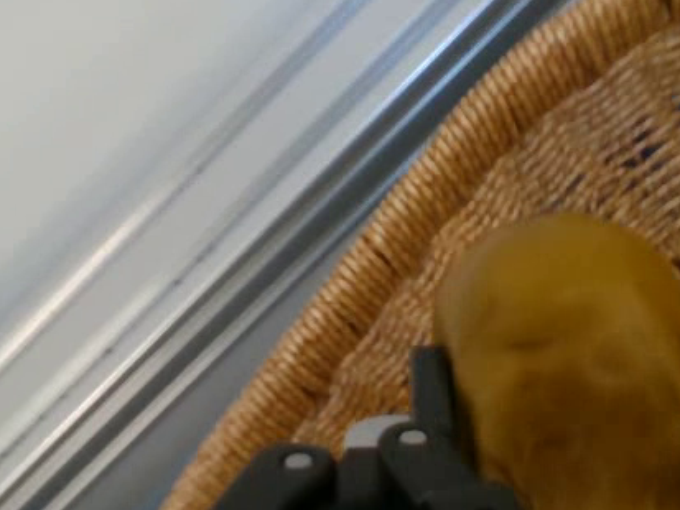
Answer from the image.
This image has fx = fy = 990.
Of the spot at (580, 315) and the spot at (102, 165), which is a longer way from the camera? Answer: spot at (102, 165)
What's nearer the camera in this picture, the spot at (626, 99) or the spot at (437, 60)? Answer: spot at (626, 99)
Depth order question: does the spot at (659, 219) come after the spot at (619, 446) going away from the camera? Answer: Yep
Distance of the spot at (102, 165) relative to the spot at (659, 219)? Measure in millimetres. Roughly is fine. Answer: 245
